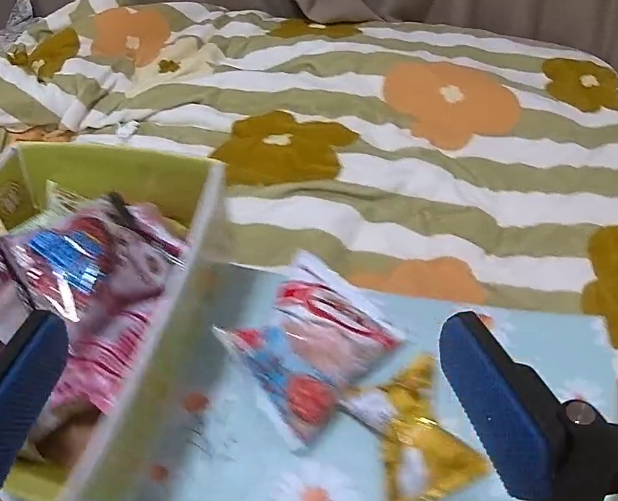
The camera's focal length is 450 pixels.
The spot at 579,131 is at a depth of 29.6in.
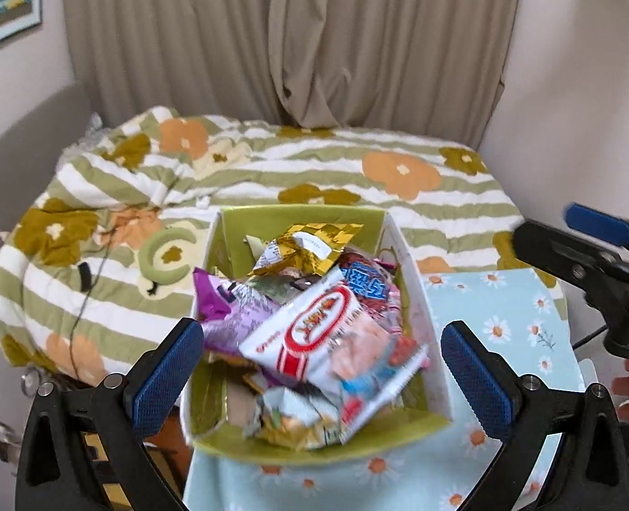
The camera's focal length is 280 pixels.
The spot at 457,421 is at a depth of 11.6in.
